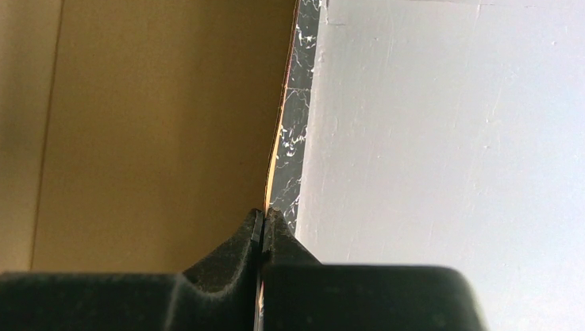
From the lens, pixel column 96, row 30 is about seventeen centimetres away.
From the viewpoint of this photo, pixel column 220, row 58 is sixteen centimetres away.
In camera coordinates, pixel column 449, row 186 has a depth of fifty-seven centimetres.
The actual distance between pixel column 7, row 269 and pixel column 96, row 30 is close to thirteen centimetres.
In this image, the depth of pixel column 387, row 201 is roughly sixty-one centimetres.
